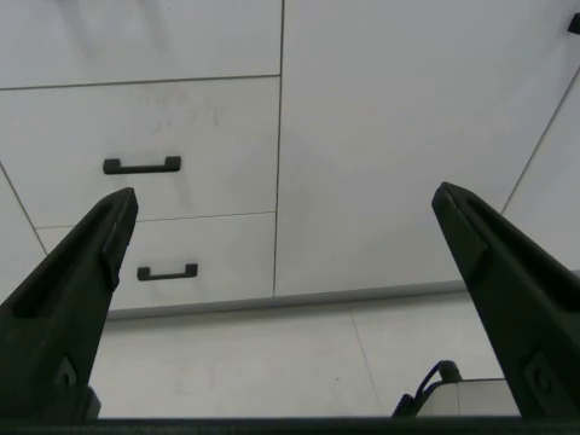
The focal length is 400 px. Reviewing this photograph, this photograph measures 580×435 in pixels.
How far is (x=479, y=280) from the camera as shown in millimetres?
108

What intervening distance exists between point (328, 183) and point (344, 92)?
141 mm

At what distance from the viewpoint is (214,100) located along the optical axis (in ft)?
1.609

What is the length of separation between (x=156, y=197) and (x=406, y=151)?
1.221 ft

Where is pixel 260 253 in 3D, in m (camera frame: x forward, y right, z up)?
(0.678, -0.051, -0.061)

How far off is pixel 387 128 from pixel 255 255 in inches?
11.64

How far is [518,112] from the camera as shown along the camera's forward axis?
58.3cm

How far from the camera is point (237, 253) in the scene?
66.9 cm

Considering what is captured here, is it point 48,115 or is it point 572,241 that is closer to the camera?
point 48,115

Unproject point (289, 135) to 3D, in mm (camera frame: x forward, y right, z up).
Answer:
(540, -1, 111)

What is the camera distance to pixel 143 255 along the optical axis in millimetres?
639

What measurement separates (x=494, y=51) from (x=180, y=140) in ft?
1.363

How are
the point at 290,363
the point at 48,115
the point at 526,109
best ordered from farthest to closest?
the point at 290,363, the point at 526,109, the point at 48,115

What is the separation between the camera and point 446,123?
573 mm

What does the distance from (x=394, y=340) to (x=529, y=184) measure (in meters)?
0.385

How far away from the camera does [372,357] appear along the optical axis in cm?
79.9

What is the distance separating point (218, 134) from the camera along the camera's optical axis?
0.522m

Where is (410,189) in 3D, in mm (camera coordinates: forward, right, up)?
(640, 189, 45)

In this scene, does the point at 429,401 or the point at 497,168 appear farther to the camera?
the point at 497,168

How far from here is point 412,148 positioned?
1.935 feet

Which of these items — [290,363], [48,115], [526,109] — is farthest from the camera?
[290,363]

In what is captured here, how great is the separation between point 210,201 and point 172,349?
1.185ft

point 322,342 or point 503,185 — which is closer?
point 503,185
